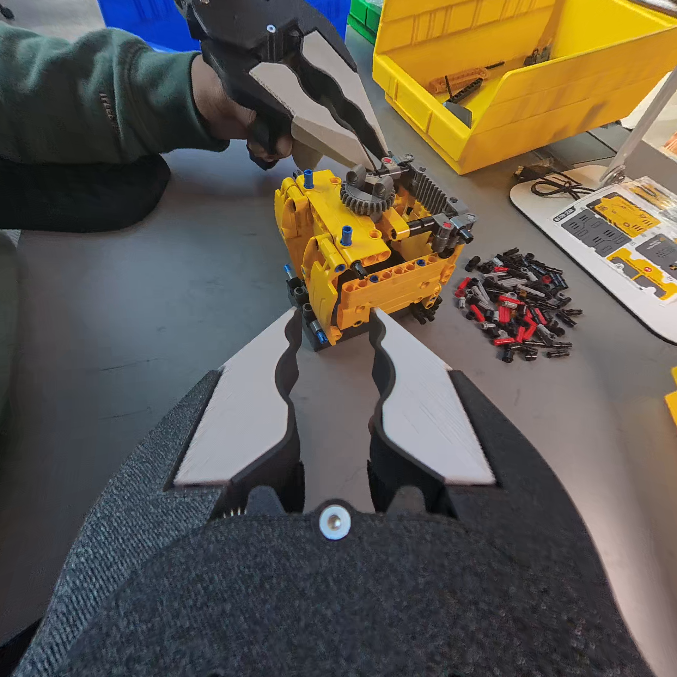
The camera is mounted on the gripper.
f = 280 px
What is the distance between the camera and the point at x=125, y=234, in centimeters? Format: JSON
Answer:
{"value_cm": 26.8}
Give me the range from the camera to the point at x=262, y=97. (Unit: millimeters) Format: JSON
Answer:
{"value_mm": 186}
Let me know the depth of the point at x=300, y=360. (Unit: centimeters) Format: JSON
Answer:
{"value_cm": 21.4}
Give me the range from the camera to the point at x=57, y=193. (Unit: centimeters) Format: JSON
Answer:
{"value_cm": 26.2}
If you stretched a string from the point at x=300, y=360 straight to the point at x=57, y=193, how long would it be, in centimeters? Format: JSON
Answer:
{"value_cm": 28.0}
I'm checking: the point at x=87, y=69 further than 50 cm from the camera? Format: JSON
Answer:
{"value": false}
